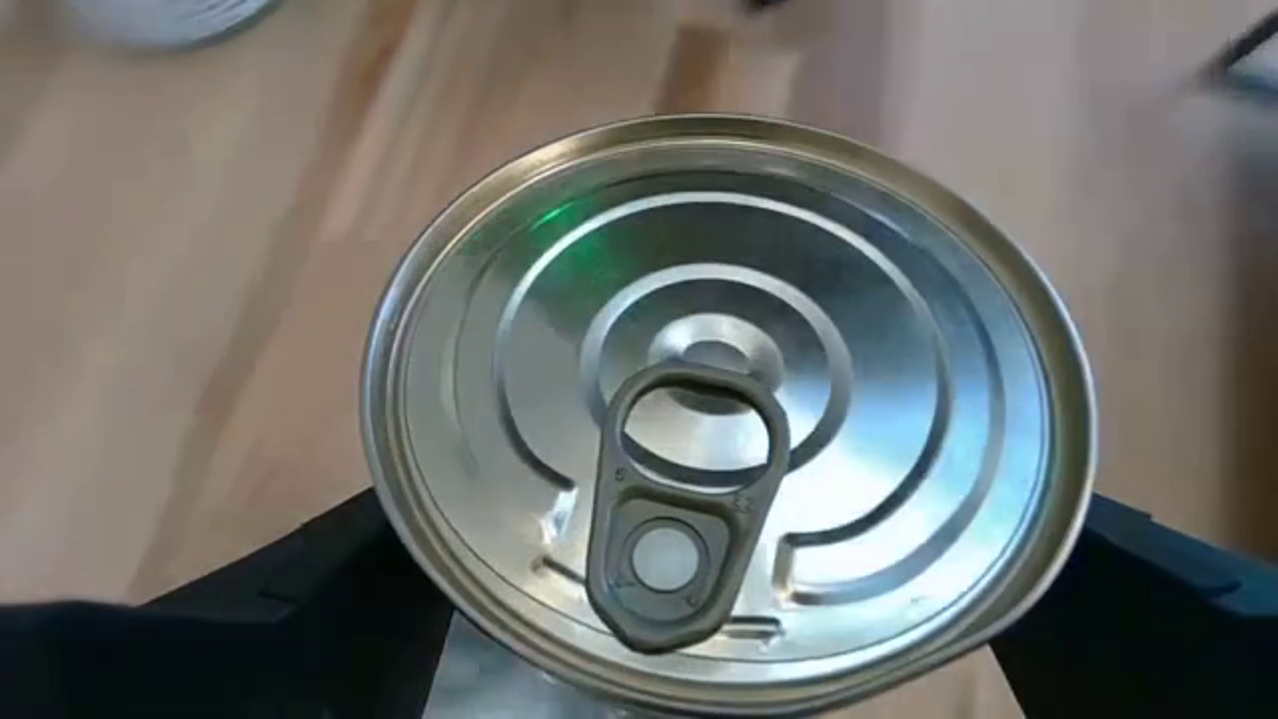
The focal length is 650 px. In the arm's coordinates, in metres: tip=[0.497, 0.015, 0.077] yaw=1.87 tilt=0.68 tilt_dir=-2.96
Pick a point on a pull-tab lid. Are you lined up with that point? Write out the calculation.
Pull-tab lid: pixel (731, 406)
Spot straight below the gripper: (711, 470)
Offset right in the image ≈ -0.003 m
Offset up in the image ≈ 0.003 m
Image right, in the arm's axes = (cos(yaw), sin(yaw)) = (cos(1.87), sin(1.87)) = (-0.295, 0.956)
Image up, in the arm's axes = (-sin(yaw), cos(yaw)) = (-0.956, -0.295)
Move = offset right · image right + offset up · image up = -0.003 · (-0.295, 0.956) + 0.003 · (-0.956, -0.295) = (-0.002, -0.004) m
Target = tip + move = (0.497, 0.015) + (-0.002, -0.004) = (0.495, 0.011) m
Length of the move = √((-0.002)² + (-0.004)²) = 0.004 m
Lined up (within 0.02 m)? 0.004 < 0.02, so yes
